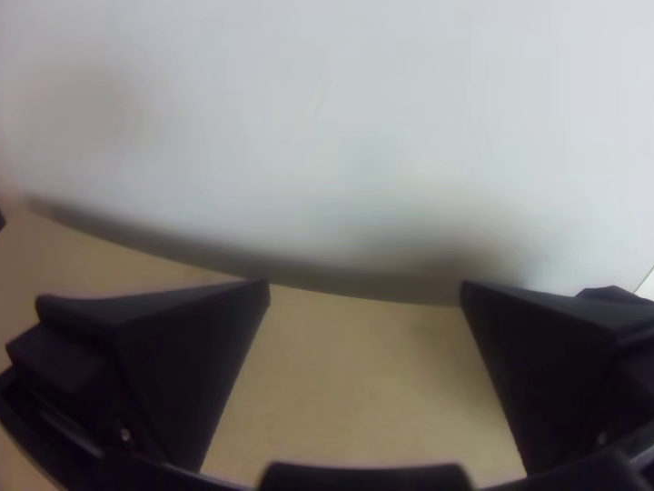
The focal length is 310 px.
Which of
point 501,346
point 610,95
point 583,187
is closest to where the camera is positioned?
point 501,346

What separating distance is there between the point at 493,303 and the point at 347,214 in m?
0.40

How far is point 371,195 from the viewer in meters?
0.44

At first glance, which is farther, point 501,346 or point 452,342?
point 452,342

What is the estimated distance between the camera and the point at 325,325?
370mm

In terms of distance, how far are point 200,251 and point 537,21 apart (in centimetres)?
67.2

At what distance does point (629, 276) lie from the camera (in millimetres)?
461

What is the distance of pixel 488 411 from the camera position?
27.9cm

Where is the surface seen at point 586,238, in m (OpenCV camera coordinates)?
(0.463, 0.003, 0.420)

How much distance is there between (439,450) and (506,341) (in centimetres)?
26.3

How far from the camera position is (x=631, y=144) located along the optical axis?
0.936ft

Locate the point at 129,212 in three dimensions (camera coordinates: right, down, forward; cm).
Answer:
(-42.1, -5.5, 56.3)

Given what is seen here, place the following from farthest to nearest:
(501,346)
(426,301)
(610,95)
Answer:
(426,301), (610,95), (501,346)

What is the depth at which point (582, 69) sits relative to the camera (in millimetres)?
248

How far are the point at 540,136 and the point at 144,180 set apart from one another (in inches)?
25.64

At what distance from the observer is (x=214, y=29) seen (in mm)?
312

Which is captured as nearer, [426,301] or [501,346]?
[501,346]

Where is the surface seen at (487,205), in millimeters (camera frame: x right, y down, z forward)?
(237, -57, 418)

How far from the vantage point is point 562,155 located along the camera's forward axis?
33.5 cm

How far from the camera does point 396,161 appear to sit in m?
0.40

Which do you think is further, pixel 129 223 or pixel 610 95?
pixel 129 223

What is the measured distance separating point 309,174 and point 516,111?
298mm

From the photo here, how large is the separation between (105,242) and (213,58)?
0.35 m
